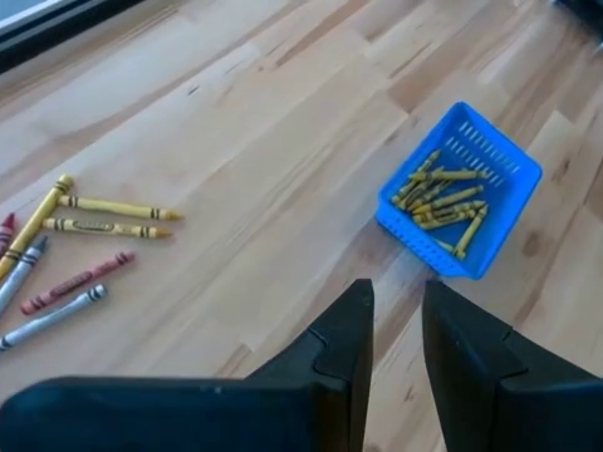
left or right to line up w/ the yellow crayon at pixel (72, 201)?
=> Left.
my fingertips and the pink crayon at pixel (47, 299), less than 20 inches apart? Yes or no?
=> Yes.
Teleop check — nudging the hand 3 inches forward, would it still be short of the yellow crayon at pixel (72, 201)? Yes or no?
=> Yes.
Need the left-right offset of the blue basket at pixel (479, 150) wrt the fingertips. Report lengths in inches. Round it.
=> 4 inches to the right.
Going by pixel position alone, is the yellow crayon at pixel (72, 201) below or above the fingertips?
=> Above.
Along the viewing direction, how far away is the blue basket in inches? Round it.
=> 17 inches.
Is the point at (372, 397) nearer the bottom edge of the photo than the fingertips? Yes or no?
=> Yes.
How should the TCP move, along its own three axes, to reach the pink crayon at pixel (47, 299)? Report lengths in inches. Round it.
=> 10 inches to the left / 4 inches down / 6 inches forward.
